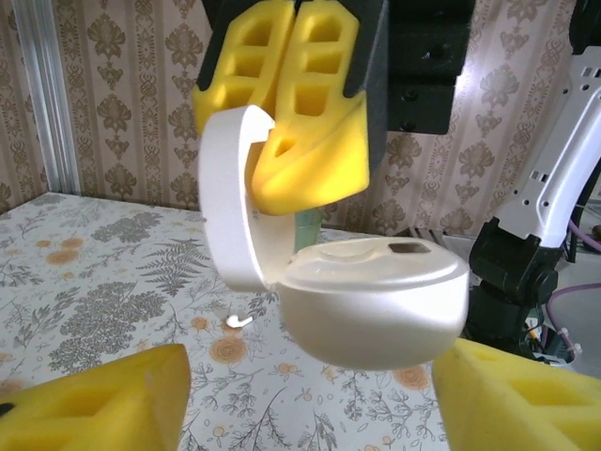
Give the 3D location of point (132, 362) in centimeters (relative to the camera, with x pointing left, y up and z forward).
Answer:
(3.7, -3.0, 7.9)

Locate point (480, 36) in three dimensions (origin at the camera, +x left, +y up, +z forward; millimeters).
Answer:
(-298, 321, 611)

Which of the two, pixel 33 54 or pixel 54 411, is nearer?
pixel 54 411

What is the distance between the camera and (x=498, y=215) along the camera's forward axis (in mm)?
418

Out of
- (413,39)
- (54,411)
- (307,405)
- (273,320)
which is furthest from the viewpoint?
(273,320)

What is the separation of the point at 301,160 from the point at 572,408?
0.07m

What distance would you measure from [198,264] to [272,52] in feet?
1.57

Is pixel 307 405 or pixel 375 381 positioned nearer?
pixel 307 405

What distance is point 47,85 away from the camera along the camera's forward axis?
66.8cm

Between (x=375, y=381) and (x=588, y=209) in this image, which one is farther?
(x=588, y=209)

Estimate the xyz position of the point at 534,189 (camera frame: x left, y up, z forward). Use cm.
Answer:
(-24.3, 3.9, 38.1)

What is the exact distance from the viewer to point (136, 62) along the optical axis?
2.174 ft

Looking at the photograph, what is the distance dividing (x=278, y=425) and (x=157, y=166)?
1.912 feet

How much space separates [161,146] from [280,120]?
698 mm

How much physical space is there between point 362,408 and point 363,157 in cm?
31.9

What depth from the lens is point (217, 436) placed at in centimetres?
31.2

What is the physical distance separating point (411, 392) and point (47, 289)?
453 mm

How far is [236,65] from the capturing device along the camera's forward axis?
11.2 centimetres

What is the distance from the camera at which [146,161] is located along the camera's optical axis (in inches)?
29.17

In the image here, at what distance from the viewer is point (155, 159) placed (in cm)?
73.7

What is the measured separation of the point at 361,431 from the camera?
1.086 feet

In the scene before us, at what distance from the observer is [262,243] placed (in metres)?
0.10

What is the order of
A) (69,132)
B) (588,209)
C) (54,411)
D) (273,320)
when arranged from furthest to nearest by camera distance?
(588,209)
(69,132)
(273,320)
(54,411)
